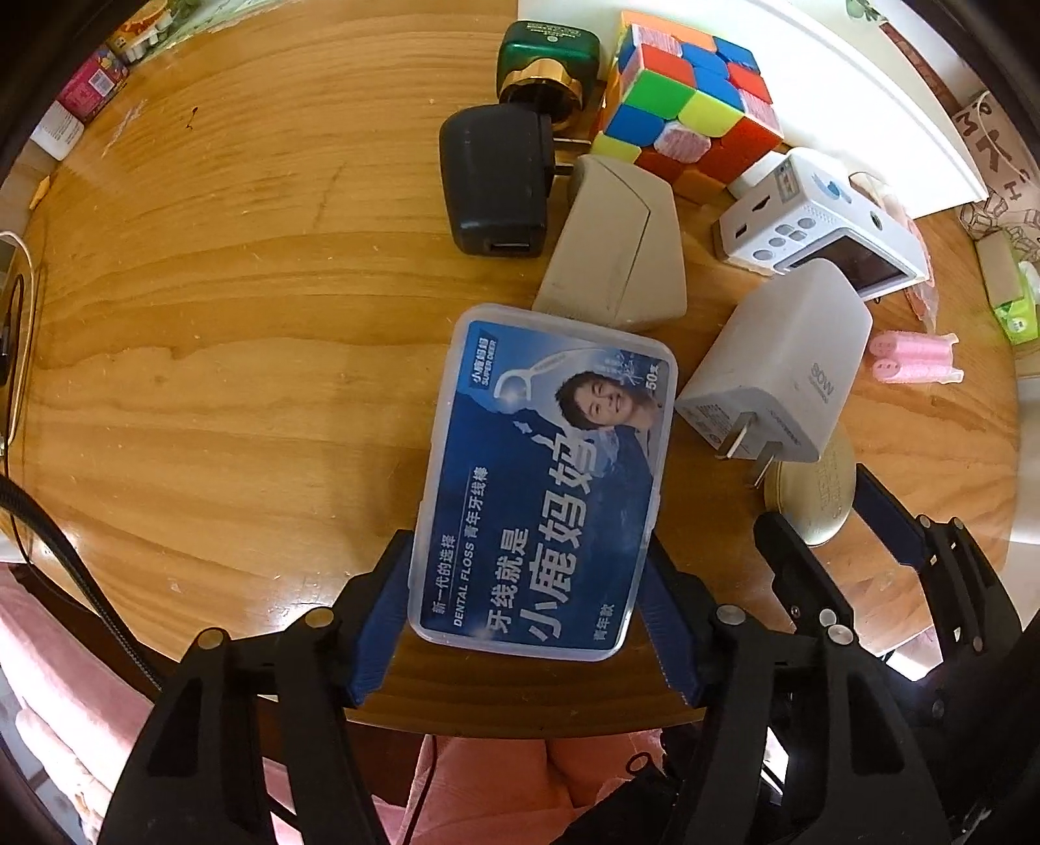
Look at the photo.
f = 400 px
Query: From the camera's view, is the claim 'the white charger at (780, 371) is not right of the black charger at (498, 179)' mistaken?
Result: yes
Query: Looking at a see-through print of this image from behind, is the black charger at (498, 179) to the left or right of the white charger at (780, 371)?
Result: right
